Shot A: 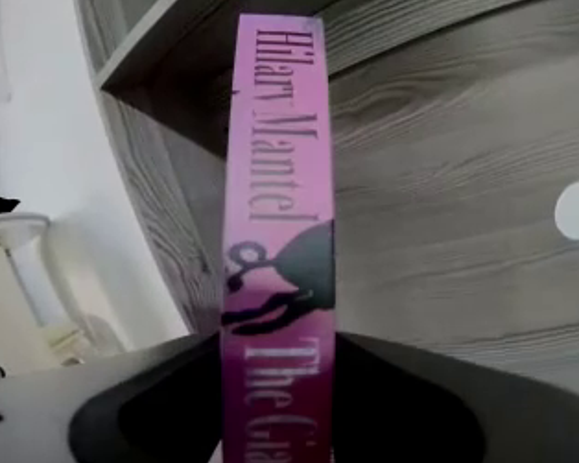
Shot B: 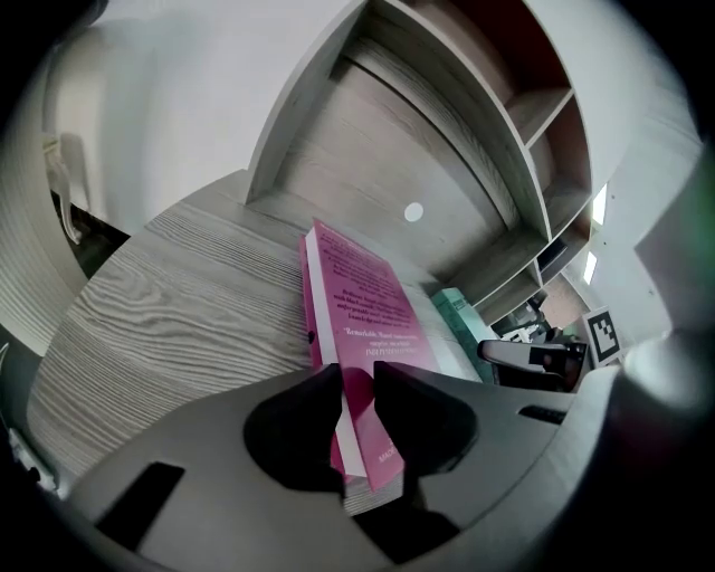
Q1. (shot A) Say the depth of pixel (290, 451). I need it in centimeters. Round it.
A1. approximately 8 centimeters

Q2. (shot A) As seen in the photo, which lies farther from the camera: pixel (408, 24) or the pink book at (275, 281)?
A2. pixel (408, 24)

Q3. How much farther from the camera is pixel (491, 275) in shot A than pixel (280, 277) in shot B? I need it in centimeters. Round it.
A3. 5 centimeters

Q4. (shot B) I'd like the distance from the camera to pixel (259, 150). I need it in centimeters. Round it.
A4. approximately 16 centimeters

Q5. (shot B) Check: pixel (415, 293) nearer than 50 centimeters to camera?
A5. yes

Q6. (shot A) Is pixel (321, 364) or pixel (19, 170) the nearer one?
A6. pixel (321, 364)

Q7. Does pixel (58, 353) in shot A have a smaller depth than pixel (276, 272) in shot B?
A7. no

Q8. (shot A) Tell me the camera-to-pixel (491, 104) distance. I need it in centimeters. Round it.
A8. approximately 17 centimeters

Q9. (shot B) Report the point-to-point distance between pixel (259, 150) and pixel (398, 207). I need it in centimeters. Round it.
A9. approximately 30 centimeters

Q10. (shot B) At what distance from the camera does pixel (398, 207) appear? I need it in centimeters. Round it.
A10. approximately 37 centimeters

